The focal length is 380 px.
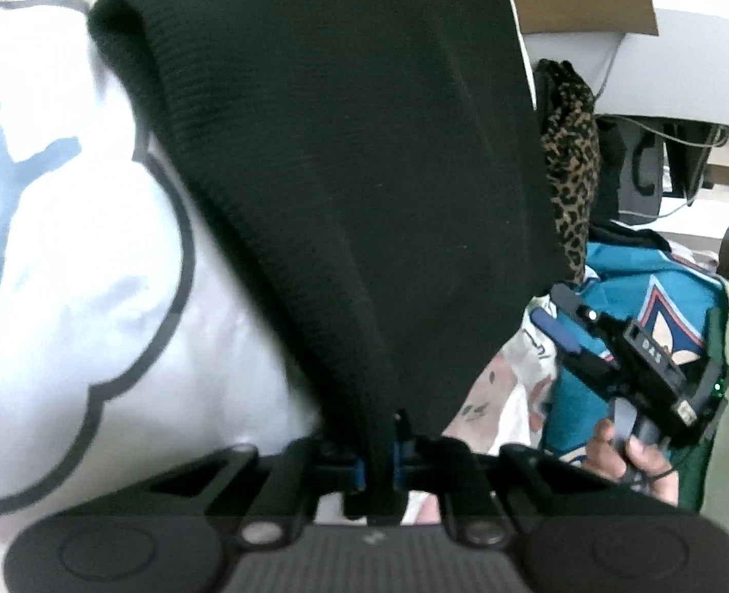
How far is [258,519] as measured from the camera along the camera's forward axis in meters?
0.062

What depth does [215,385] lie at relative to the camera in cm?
10.0

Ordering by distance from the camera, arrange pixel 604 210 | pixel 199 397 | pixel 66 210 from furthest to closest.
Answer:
pixel 604 210 → pixel 199 397 → pixel 66 210

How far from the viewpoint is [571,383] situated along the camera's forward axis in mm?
454

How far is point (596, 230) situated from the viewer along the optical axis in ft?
1.738

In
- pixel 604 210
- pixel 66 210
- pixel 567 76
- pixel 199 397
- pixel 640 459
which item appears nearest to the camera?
pixel 66 210

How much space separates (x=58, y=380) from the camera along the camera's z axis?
0.214ft

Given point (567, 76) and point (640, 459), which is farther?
point (567, 76)

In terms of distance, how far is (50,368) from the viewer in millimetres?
64

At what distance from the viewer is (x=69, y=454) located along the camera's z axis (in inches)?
2.58

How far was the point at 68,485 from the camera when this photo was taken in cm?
6.4

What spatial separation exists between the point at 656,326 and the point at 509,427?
0.951ft

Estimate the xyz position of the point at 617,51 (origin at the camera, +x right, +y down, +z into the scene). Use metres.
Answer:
(0.368, -0.379, 0.384)

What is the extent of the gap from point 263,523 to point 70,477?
0.177ft

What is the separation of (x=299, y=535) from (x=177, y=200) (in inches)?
3.31

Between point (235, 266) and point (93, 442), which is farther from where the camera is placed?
point (235, 266)

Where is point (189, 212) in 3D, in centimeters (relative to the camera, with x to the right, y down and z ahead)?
(-4.7, -2.3, 9.2)

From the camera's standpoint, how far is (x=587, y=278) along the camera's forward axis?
51.9 cm

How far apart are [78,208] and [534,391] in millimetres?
505

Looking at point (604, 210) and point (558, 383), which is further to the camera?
point (604, 210)

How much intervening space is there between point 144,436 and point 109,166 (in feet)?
0.228

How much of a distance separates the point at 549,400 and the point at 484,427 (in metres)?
0.250

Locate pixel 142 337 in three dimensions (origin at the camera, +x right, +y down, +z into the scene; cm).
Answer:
(-5.6, 0.9, 8.3)
